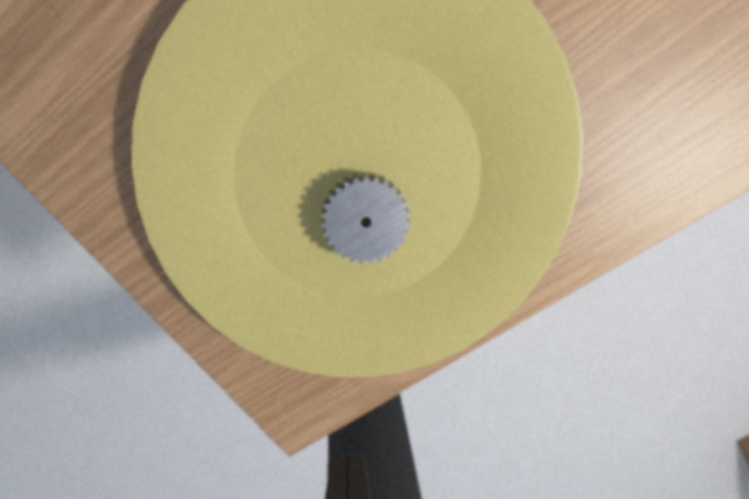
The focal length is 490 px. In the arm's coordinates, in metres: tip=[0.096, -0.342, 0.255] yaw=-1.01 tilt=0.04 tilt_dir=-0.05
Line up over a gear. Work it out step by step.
Gear: pixel (366, 231)
Spot straight below the gripper: (339, 250)
Error right in the image ≈ 0.016 m
Error up in the image ≈ 0.018 m
Image right, in the arm's axes = (cos(yaw), sin(yaw)) = (cos(-1.01), sin(-1.01)) = (0.532, -0.847)
Image up, in the arm's axes = (-sin(yaw), cos(yaw)) = (0.847, 0.532)
Move = error right × image right + error up × image up = 0.016 × (0.532, -0.847) + 0.018 × (0.847, 0.532) = (0.024, -0.004) m
Goal = tip + move = (0.096, -0.342) + (0.024, -0.004) = (0.120, -0.346) m
Length of the move = √(0.024² + (-0.004)²) = 0.024 m
Already lined up (within 0.02 m)? 0.024 ≥ 0.02, so no
